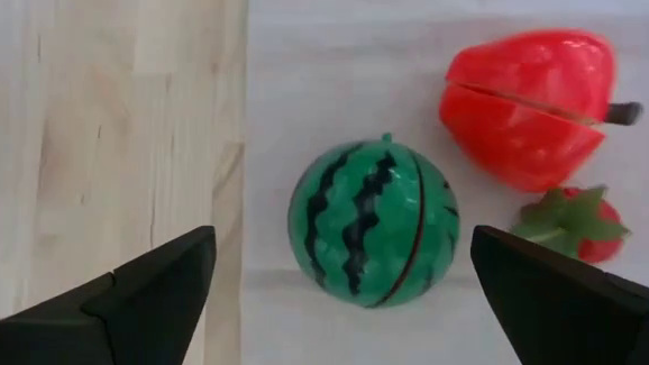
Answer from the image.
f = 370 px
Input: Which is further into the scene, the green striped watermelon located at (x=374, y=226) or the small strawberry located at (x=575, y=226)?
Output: the small strawberry
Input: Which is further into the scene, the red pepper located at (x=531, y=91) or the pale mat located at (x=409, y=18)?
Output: the pale mat
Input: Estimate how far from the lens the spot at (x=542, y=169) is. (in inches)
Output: 5.1 inches
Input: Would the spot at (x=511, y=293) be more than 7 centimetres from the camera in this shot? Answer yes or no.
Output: yes
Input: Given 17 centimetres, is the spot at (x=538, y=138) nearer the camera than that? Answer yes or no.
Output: yes
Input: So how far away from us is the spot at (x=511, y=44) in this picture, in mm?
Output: 133 millimetres
